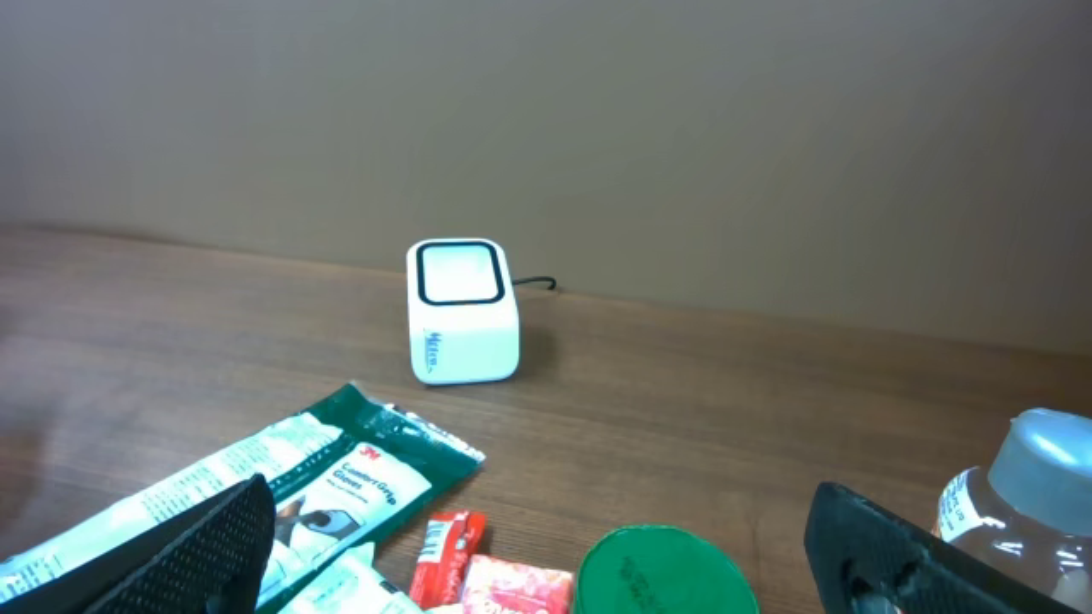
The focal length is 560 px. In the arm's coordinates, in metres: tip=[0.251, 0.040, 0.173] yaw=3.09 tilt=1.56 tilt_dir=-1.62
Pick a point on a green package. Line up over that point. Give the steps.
Green package: at (354, 461)
Where the gripper would land: below the picture
Gap right in the picture ≈ -0.112 m
Gap up in the picture ≈ 0.206 m
Picture right, in the arm's axes = (cos(yaw), sin(yaw)) = (cos(3.09), sin(3.09)) = (-0.999, 0.052)
Picture up, in the arm's axes = (-sin(yaw), cos(yaw)) = (-0.052, -0.999)
Move = gap right * picture right + gap up * picture up = -0.112 * (-0.999, 0.052) + 0.206 * (-0.052, -0.999) = (0.101, -0.212) m
Goal = tip + move = (0.251, 0.040) + (0.101, -0.212) = (0.352, -0.172) m
Distance to move = sqrt(0.101^2 + (-0.212)^2) = 0.235 m
Lined up before the move (within 0.02 m)? 0.235 >= 0.02, so no
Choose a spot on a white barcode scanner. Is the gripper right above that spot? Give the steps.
White barcode scanner: at (464, 316)
Where the gripper would land: below the picture
Gap right in the picture ≈ -0.056 m
Gap up in the picture ≈ 0.329 m
Picture right, in the arm's axes = (cos(yaw), sin(yaw)) = (cos(3.09), sin(3.09)) = (-0.999, 0.052)
Picture up, in the arm's axes = (-sin(yaw), cos(yaw)) = (-0.052, -0.999)
Move = gap right * picture right + gap up * picture up = -0.056 * (-0.999, 0.052) + 0.329 * (-0.052, -0.999) = (0.039, -0.332) m
Goal = tip + move = (0.251, 0.040) + (0.039, -0.332) = (0.290, -0.292) m
Distance to move = sqrt(0.039^2 + (-0.332)^2) = 0.334 m
Lined up (within 0.02 m)? 0.334 >= 0.02, so no
